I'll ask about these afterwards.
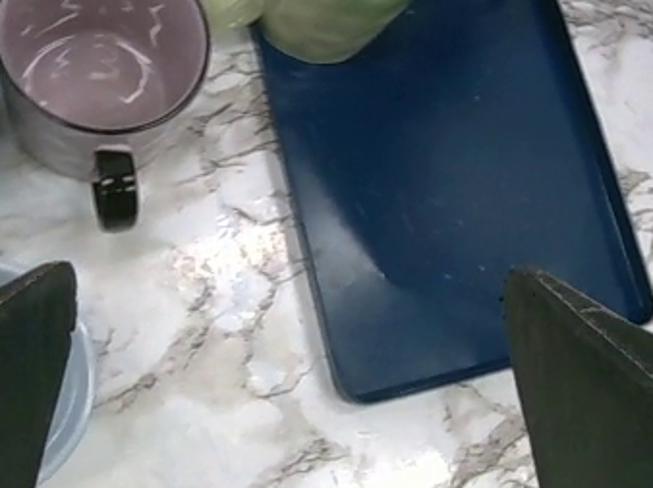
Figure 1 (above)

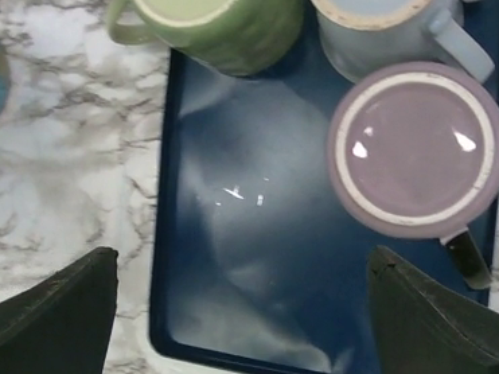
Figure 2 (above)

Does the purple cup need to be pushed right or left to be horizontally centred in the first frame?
Right
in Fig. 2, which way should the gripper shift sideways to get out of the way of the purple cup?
Left
